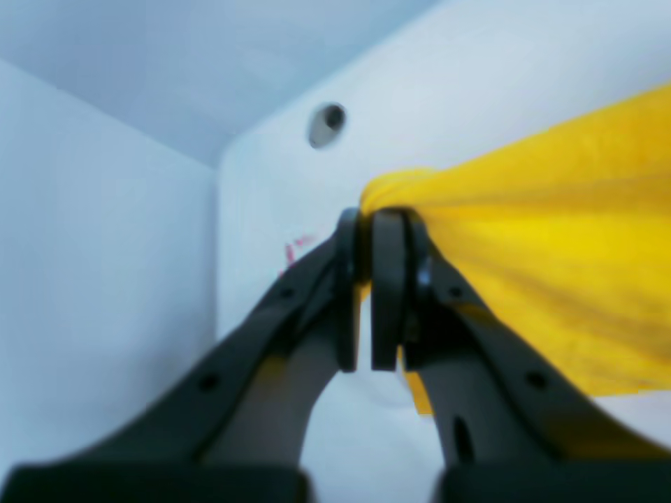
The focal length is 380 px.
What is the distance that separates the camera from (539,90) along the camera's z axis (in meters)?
0.374

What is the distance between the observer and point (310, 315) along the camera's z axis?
0.269 feet

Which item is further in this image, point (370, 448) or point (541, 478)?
point (370, 448)

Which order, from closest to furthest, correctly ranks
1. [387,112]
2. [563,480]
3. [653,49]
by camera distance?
[563,480] < [653,49] < [387,112]

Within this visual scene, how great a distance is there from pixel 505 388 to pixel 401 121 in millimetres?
479

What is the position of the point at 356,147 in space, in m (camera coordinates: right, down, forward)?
(0.031, -0.146, 0.536)

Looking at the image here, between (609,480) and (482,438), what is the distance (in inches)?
1.17

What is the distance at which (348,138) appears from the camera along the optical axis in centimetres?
55.2

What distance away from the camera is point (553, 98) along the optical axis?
359 mm

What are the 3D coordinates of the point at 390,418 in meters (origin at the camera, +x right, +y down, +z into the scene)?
(0.056, 0.168, 0.375)

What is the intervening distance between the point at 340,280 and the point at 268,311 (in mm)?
19

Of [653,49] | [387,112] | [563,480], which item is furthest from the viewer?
[387,112]

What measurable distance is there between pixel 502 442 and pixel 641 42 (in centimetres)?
42.4

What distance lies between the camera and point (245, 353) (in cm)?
7.0

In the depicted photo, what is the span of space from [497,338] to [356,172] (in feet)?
1.533

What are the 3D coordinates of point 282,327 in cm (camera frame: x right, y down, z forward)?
(-1.0, 1.5, 7.7)

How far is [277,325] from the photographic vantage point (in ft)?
0.250

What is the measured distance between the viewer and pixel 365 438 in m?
0.388

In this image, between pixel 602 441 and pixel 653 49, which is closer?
pixel 602 441

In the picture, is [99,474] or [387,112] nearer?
[99,474]

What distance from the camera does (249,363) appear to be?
0.068 metres

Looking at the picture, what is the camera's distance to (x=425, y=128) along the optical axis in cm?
46.3

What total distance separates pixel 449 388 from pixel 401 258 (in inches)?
1.26
